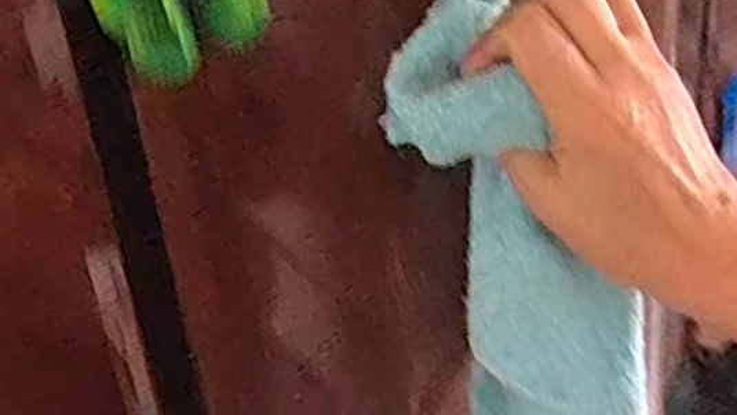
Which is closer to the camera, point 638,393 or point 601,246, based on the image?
point 601,246

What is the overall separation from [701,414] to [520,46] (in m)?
0.162

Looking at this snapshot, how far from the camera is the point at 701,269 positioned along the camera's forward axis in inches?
12.45

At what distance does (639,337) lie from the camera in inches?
14.36

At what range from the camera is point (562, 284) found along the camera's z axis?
13.83 inches

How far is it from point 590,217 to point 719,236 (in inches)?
1.89

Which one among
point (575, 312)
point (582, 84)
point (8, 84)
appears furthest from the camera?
point (575, 312)

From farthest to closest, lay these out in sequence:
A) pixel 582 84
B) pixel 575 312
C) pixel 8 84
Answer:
pixel 575 312 → pixel 582 84 → pixel 8 84

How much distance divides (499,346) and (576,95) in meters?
0.120

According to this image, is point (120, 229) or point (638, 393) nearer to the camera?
point (120, 229)

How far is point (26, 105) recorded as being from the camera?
27.7 cm

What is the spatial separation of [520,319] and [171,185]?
0.152 m

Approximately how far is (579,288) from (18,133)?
8.55 inches

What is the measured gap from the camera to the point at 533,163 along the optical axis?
0.328m

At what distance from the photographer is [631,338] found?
364mm

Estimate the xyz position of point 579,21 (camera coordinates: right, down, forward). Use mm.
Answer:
(78, -69, 317)

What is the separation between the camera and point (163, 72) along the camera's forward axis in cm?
28.7

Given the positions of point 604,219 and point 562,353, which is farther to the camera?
point 562,353

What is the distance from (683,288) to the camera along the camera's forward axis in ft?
1.050

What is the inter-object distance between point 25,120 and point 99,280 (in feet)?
0.208

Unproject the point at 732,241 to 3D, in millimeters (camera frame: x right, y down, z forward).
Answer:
(135, 13, 315)

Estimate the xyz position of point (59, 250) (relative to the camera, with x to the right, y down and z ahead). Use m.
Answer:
(-0.104, 0.014, 0.300)

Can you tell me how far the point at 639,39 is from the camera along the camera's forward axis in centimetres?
32.9
